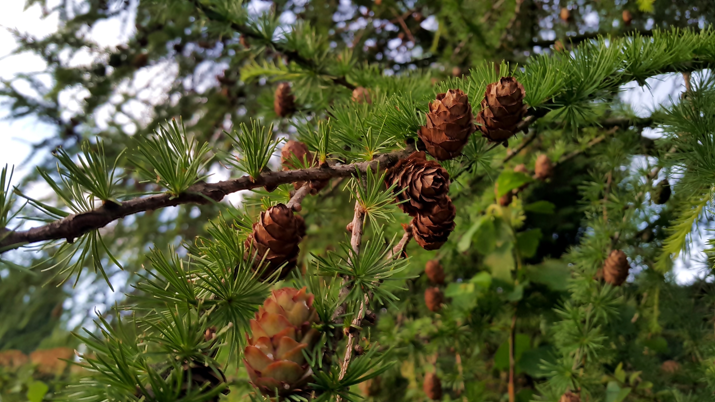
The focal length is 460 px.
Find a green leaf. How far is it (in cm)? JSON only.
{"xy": [550, 274], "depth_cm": 43.7}
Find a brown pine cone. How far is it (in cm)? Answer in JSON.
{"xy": [276, 239], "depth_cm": 17.9}
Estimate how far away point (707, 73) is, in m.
0.250
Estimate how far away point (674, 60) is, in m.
0.242
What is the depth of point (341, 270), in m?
0.168
